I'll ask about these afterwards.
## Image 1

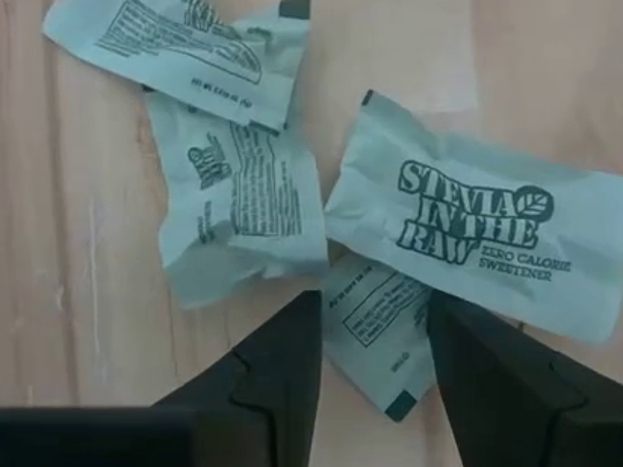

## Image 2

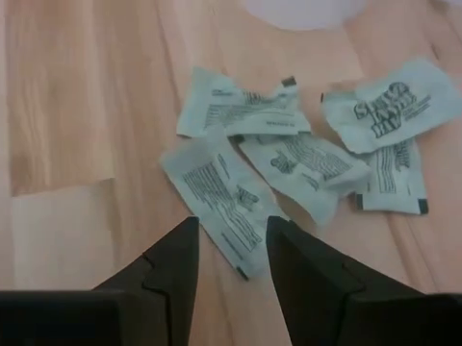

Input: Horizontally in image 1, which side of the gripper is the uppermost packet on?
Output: left
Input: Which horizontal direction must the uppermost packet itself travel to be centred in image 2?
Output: left
